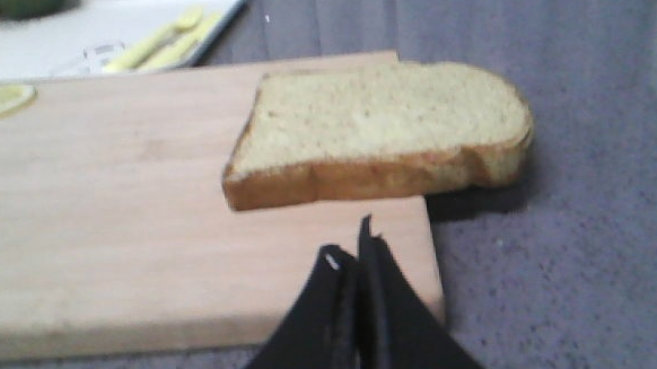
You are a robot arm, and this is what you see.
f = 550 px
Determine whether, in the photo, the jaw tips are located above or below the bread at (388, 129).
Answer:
The jaw tips appear below the bread at (388, 129) in the photo.
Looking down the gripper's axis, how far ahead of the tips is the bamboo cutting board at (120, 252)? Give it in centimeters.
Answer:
Approx. 10.0 centimetres.
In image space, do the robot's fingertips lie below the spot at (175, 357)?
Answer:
No.
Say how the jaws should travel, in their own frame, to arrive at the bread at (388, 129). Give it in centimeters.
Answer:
You'd move 1.7 centimetres right, 2.0 centimetres down and 15.0 centimetres forward.
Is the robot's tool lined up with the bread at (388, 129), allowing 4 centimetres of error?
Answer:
yes
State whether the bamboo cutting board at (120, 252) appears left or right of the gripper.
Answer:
Left, as far as I can tell.
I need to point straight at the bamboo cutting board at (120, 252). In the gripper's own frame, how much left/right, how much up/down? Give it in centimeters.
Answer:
It's 9.6 centimetres left and 5.7 centimetres down.
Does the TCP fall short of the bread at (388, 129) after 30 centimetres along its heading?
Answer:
no
